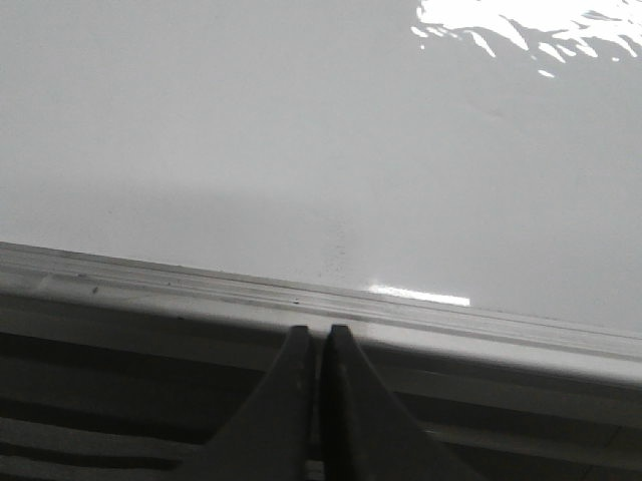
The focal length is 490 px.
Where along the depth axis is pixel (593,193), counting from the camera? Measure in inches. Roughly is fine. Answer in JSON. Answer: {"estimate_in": 8}
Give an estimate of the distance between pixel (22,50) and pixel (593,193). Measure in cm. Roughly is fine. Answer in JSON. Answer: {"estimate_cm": 24}
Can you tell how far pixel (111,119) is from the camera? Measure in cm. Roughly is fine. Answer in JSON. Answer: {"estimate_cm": 21}
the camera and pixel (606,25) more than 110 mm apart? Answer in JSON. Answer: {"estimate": true}
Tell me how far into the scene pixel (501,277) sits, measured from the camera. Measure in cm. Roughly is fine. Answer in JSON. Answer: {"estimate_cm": 19}
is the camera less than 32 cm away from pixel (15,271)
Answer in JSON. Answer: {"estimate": true}
